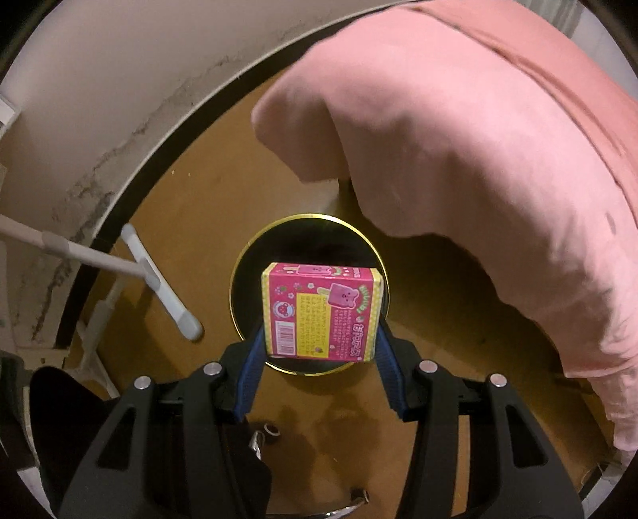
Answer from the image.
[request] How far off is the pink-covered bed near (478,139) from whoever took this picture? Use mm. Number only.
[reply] 162
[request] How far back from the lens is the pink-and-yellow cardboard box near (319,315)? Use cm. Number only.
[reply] 10.0
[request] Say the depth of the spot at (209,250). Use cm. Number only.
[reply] 62.7
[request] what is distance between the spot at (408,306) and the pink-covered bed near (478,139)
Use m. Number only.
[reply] 0.442
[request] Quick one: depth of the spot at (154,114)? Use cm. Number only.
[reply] 53.1
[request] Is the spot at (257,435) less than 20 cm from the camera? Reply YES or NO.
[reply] NO
